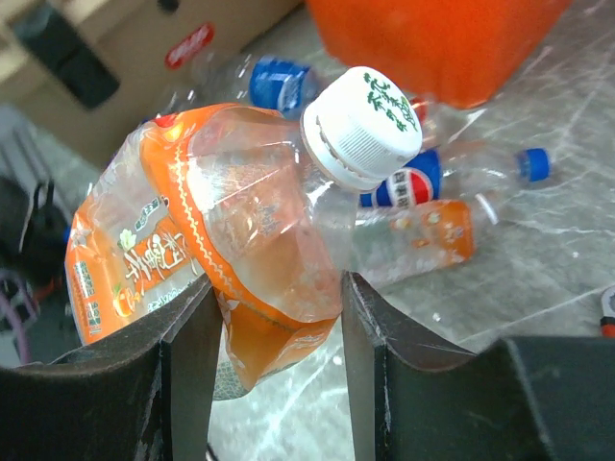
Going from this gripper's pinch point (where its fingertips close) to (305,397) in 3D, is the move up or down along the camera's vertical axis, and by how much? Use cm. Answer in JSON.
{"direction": "down", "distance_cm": 12.8}

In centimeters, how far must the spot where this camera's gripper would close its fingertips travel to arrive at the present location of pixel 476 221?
25.1

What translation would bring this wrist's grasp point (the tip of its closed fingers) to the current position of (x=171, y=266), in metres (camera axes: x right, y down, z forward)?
(-0.048, -0.003, 0.022)

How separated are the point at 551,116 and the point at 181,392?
0.46 meters

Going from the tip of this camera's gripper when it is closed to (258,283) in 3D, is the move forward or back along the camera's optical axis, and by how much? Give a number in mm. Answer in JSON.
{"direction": "back", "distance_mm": 23}

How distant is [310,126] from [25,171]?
2.145ft

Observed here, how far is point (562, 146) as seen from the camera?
411 mm

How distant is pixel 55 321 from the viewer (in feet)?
1.51

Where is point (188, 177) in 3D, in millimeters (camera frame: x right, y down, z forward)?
(-38, -17, 131)

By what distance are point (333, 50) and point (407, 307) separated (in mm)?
344

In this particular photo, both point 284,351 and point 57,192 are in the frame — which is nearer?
point 284,351

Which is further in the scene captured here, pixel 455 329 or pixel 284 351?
pixel 455 329

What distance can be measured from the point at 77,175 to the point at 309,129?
1.847ft

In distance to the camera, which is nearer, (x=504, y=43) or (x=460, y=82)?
(x=504, y=43)

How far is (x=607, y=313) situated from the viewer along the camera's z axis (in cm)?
32.7

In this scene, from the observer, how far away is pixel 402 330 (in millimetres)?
89

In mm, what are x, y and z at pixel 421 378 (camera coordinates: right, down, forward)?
(14, 19, 53)

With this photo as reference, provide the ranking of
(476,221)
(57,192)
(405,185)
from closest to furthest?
(476,221), (405,185), (57,192)

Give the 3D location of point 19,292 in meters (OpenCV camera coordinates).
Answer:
(-0.325, 0.070, 0.462)

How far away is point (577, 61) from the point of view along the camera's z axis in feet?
1.48

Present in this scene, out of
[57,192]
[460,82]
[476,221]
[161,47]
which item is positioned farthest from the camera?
[57,192]

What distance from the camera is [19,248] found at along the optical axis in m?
0.42

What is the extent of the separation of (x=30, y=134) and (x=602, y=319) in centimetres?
78.0

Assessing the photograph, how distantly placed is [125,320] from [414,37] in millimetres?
372

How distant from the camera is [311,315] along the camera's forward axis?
0.13 m

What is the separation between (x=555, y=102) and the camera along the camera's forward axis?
436 mm

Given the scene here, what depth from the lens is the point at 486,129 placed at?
442 mm
